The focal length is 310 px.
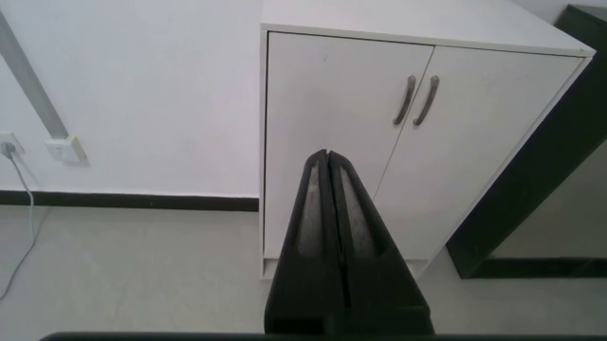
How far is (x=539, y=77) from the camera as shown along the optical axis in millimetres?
499

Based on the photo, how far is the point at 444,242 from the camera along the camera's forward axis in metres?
0.846

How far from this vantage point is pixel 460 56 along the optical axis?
1.519 feet

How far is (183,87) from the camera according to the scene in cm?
77.8

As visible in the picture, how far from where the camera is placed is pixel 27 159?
924mm

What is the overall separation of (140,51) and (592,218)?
48.22 inches

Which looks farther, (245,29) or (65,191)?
(65,191)

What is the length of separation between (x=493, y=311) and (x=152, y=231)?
1138 mm

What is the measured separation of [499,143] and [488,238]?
0.418 m

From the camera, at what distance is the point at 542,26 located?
1.778 feet

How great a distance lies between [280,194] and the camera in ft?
2.139

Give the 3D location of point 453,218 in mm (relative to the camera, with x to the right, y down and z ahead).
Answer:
(377, 115, 770)

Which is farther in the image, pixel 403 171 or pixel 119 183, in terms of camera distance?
pixel 119 183

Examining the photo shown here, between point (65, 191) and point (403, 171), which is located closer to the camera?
point (403, 171)

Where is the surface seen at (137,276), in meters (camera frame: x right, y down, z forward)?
(-0.494, 0.313, 0.930)

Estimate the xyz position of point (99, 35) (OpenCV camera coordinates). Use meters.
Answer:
(-0.447, -0.301, 0.683)

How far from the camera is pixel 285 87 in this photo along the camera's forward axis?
47.0 centimetres

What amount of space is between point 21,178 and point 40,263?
275mm

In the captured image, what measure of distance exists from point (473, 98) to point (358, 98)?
19.9cm

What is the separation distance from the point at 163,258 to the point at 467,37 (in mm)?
977

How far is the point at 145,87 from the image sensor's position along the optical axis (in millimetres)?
774
